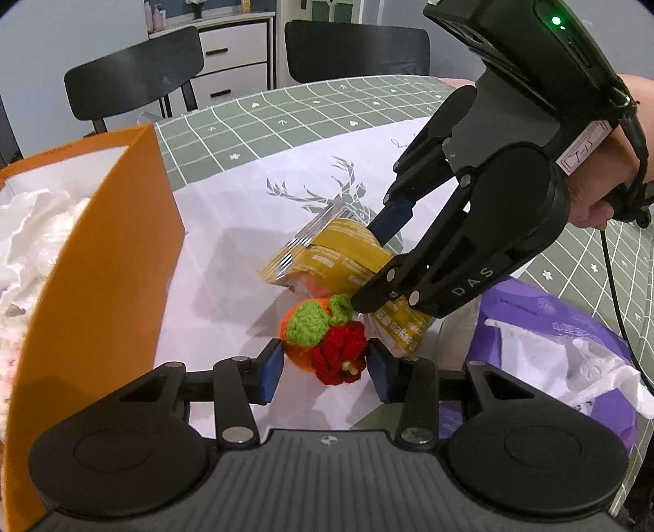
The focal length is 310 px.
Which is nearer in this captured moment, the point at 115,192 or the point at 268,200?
the point at 115,192

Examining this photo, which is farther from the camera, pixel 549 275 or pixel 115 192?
pixel 549 275

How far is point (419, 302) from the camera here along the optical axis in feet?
0.418

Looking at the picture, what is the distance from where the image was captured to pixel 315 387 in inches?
7.38

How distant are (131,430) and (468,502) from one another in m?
0.069

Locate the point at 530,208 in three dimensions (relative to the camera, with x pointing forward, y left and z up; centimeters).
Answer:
(8.7, -6.9, 2.2)

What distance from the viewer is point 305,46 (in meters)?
0.538

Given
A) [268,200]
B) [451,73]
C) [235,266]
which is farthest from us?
[451,73]

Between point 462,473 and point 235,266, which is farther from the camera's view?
point 235,266

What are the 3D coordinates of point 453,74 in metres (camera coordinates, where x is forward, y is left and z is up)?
(0.792, -0.411, 0.651)

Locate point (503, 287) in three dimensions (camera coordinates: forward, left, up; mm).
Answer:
(160, -103, -9)

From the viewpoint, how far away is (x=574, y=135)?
74mm

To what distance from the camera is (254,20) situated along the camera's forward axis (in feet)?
4.300

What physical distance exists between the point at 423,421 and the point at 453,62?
107.7cm

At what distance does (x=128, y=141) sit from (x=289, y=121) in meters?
0.279

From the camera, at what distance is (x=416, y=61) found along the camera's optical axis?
24.94 inches

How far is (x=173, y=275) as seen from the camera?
0.770ft

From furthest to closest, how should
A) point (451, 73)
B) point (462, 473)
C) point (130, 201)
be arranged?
point (451, 73)
point (130, 201)
point (462, 473)

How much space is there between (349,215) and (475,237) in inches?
7.43

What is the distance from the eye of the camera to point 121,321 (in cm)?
15.1

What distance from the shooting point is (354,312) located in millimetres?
164

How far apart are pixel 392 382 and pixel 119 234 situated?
0.554ft

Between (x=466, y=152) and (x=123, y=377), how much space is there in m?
0.224
